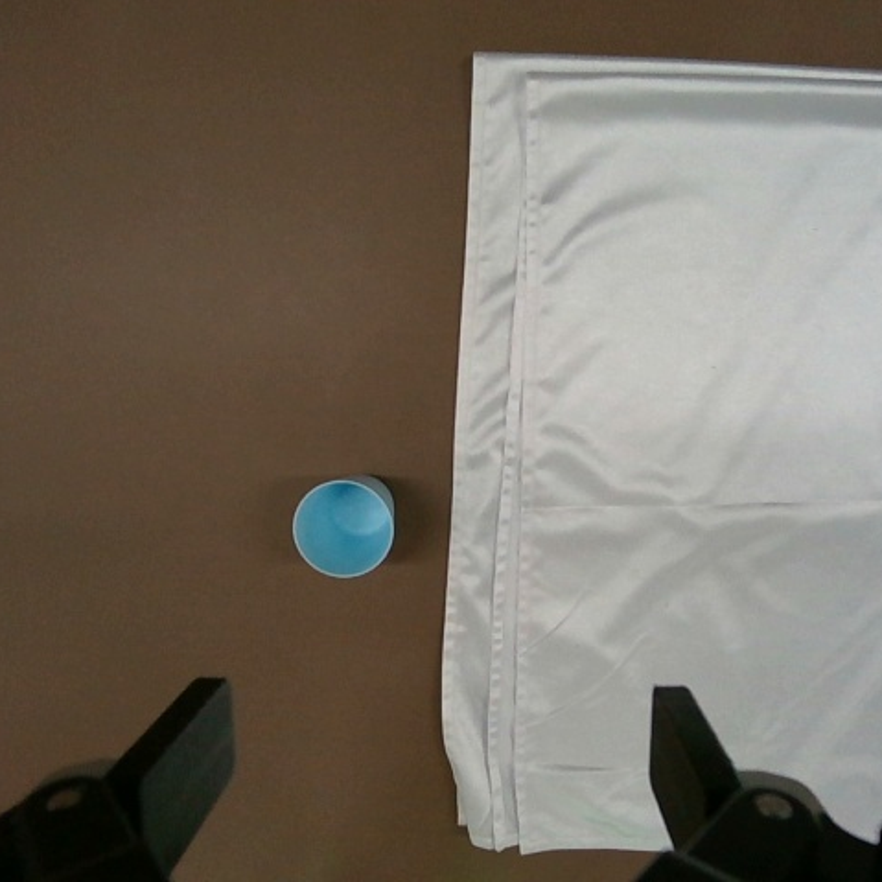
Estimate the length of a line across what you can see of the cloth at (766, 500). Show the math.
True span ≈ 61.0 cm
Edge pixels: (757, 766), (783, 68)
Span in the image = √((783 - 757)² + (766 - 68)²) = 698 px
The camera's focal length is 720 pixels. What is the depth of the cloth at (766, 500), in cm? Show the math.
Distance = focal length × true span / span in the image = 720 × 61.0 / 698 = 62.9 cm
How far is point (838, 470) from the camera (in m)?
0.62
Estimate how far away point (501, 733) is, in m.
0.65
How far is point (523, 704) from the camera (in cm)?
65.0
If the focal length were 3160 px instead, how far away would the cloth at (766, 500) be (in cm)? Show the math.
Distance = focal length × true span / span in the image = 3160 × 61.0 / 698 = 276.2 cm
